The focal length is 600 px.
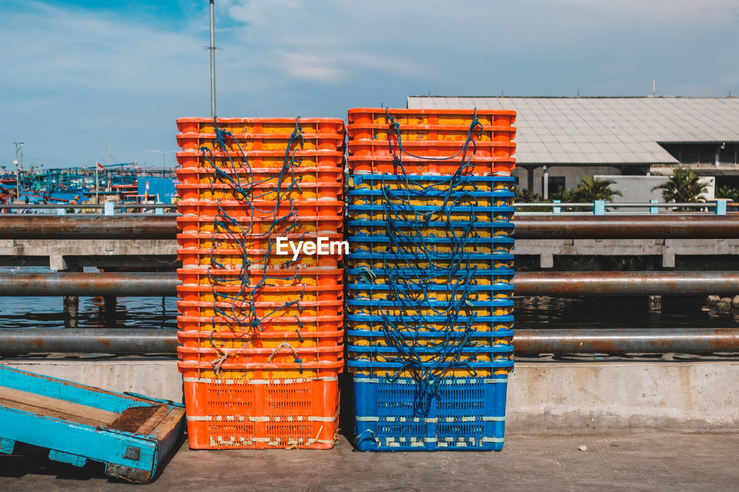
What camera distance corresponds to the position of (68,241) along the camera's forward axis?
595 inches

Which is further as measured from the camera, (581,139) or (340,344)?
(581,139)

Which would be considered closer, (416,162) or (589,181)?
(416,162)

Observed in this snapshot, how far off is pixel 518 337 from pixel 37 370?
379 centimetres

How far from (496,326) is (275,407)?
1685mm

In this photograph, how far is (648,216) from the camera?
5.17 meters

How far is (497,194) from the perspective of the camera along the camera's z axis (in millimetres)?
4160

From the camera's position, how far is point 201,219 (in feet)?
13.7

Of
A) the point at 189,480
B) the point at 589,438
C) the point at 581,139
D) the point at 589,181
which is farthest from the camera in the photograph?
the point at 581,139

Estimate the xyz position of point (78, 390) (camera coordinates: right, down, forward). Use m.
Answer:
(-2.12, 1.05, 4.34)

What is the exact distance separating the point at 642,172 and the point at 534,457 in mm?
39500

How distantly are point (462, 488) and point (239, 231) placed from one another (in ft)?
7.36

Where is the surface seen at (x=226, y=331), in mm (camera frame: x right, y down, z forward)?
(-1016, 612, 4246)

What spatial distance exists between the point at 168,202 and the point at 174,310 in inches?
1035

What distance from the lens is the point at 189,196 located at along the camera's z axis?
420 centimetres

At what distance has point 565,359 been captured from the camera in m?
12.2

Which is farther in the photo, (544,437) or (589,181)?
(589,181)

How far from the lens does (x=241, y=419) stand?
4273 mm

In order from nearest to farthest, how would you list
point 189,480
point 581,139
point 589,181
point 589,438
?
point 189,480, point 589,438, point 589,181, point 581,139

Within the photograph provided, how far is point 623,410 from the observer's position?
4.57 meters

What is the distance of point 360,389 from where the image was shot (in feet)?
14.0

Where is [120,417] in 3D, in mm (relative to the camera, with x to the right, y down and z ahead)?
(-1717, 1185, 4125)

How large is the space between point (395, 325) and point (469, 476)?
1.10m
